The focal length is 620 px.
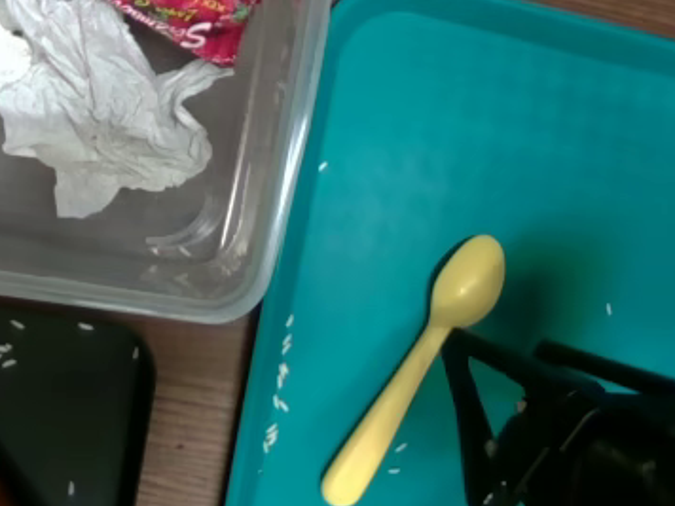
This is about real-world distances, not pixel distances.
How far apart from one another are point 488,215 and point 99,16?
0.716 ft

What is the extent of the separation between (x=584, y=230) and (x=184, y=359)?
0.23 metres

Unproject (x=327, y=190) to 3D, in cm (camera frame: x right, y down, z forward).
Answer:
(-0.6, -3.2, 32.0)

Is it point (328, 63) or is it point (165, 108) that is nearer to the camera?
point (165, 108)

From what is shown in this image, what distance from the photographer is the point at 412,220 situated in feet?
1.09

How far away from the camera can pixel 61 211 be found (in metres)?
0.28

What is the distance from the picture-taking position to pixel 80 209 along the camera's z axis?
0.28m

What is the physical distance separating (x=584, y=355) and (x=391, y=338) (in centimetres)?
9.3

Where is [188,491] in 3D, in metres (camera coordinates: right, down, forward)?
(-0.077, 0.123, 0.312)

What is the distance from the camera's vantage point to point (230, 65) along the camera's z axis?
0.908 ft

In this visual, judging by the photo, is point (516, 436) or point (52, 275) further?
point (52, 275)

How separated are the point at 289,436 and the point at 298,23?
0.677 ft

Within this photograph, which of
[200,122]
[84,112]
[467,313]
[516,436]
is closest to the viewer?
[516,436]

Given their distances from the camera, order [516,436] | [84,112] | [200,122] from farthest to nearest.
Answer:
[200,122] > [84,112] > [516,436]

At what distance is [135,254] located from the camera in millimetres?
296

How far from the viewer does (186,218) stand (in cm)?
30.1

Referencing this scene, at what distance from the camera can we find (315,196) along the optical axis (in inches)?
12.56

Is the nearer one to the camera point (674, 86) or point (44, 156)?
point (44, 156)

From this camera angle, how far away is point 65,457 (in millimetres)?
293

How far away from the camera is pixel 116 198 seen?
0.952 ft

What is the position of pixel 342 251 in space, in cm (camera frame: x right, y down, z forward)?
(0.2, -0.1, 32.3)

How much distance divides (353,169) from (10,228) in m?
0.17

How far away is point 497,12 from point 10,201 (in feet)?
0.86
